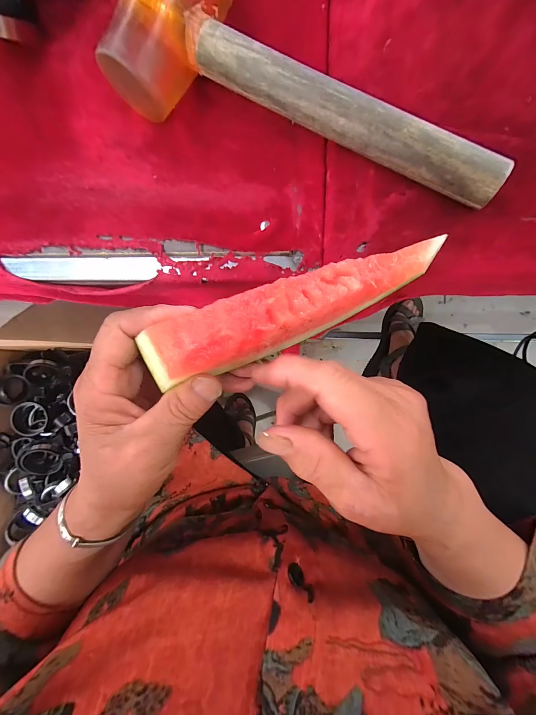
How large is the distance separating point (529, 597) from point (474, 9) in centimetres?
40.6

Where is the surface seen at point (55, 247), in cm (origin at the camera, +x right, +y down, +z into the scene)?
(-18.1, -9.3, 24.7)

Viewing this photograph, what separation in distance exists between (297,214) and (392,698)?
303 mm

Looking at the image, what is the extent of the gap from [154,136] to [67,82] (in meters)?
0.10

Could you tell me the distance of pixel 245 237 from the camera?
22.8cm

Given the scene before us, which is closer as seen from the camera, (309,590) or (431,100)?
(309,590)

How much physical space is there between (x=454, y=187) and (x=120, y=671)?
1.109 feet

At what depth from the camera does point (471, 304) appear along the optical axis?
91.0cm

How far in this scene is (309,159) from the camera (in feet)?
0.74

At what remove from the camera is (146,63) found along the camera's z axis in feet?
0.65

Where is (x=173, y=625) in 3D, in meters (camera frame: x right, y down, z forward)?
(-0.053, 0.150, 0.163)

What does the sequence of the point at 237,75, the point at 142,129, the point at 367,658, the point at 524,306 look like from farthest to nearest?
1. the point at 524,306
2. the point at 142,129
3. the point at 237,75
4. the point at 367,658

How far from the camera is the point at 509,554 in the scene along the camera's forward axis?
193mm

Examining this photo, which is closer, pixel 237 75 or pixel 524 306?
pixel 237 75

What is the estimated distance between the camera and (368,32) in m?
0.22

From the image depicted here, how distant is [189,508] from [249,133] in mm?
353

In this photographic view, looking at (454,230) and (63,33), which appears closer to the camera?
(454,230)

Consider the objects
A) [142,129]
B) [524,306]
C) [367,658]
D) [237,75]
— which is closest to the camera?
[367,658]

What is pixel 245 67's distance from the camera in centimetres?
19.4

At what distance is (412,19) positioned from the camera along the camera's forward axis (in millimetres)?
213

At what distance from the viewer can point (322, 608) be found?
175 mm

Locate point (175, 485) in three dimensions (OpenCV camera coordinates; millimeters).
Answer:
(-117, 162, 368)

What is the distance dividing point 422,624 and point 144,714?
0.16 meters
